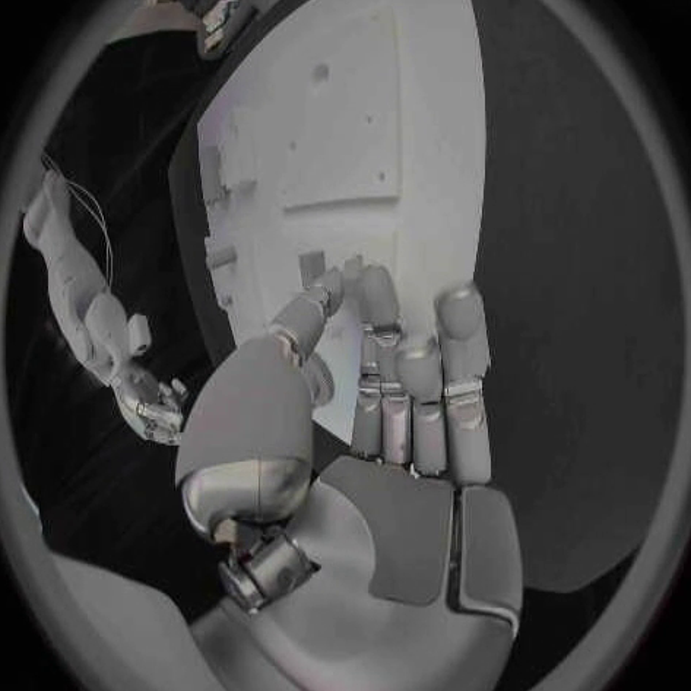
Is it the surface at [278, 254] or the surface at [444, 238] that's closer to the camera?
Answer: the surface at [444, 238]
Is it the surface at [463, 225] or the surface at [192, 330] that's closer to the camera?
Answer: the surface at [463, 225]
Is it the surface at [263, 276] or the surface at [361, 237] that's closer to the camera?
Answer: the surface at [361, 237]
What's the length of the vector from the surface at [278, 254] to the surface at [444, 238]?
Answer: 6.2 in
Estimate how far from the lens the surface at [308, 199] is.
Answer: 5.5 in
